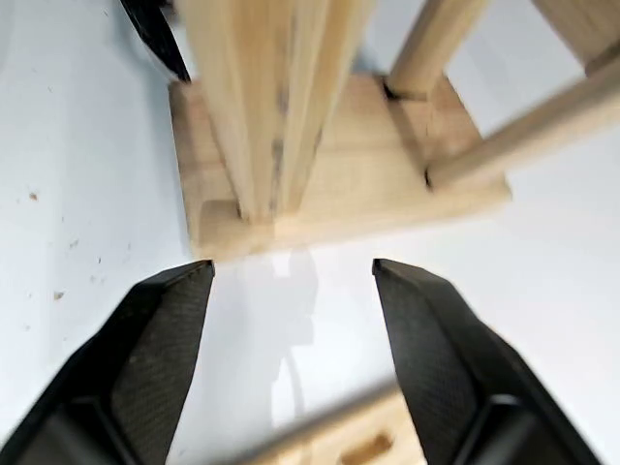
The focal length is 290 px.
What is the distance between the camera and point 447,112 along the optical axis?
0.800 ft

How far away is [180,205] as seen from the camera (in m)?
0.201

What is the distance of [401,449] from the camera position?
0.166 m

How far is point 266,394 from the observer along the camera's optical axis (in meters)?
0.172

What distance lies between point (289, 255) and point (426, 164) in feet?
0.414

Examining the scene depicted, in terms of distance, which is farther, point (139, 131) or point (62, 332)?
point (139, 131)

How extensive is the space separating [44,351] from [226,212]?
125mm

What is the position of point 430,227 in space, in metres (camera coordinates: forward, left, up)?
(0.231, -0.098, 0.017)

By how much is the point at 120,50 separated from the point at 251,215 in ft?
0.663

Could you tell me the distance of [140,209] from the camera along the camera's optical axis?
19.7 cm

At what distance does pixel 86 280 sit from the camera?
0.177 m

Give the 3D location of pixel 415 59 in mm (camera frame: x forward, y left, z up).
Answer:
(214, -80, 138)

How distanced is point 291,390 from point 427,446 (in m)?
0.120

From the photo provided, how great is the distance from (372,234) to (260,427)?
145 mm

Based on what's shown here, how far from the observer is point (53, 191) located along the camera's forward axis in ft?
0.637

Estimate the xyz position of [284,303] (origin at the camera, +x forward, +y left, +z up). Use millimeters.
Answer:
(194, 14, -36)

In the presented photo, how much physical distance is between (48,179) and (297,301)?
0.610 ft

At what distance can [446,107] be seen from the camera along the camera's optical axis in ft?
0.807

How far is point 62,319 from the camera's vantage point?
0.543 feet
